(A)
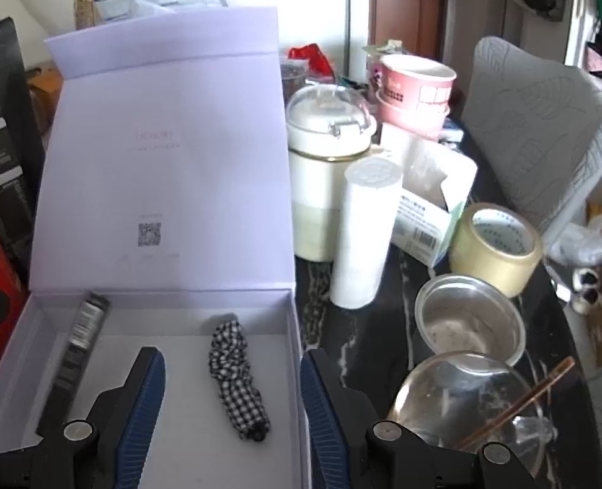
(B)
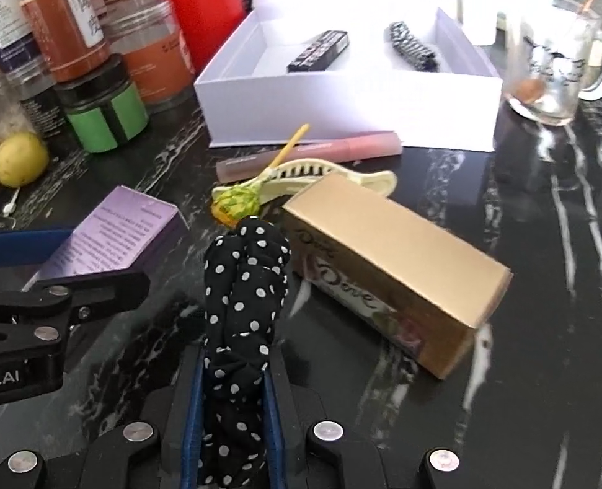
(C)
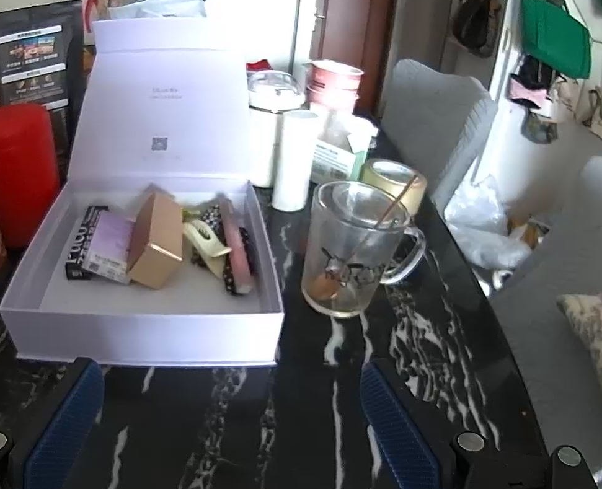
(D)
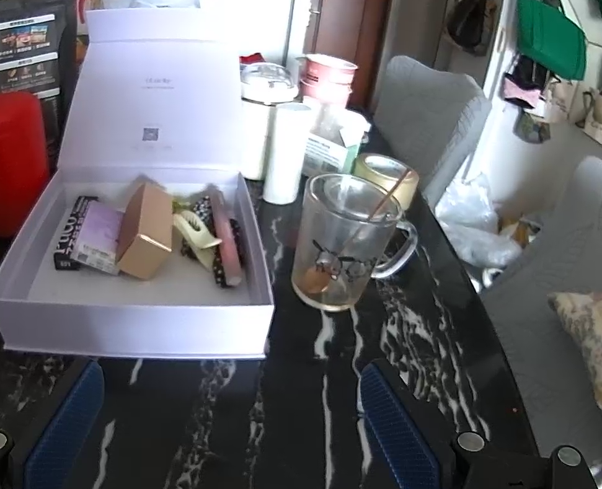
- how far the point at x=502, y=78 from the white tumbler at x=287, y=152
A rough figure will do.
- 68 inches.
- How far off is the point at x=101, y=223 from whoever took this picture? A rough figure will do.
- 14 inches.
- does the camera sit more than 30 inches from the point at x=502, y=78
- Yes.
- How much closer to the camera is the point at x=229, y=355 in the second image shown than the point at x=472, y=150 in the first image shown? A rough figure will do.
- 21 inches.
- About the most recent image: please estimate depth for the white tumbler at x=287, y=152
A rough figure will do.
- 18 inches.
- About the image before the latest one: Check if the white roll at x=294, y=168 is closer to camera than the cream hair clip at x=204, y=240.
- No.
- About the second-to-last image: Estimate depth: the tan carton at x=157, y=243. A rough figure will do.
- 12 inches.
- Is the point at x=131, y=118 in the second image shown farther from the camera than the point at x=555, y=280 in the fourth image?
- No.
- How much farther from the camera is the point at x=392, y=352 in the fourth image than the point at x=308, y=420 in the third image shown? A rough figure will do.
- 3 inches.
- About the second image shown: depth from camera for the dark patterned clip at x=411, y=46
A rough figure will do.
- 13 inches.
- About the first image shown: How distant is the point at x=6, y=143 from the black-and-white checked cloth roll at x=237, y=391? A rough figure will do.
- 11 inches.
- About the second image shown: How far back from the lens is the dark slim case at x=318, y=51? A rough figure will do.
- 14 inches.
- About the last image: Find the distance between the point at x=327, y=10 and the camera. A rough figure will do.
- 129 inches.
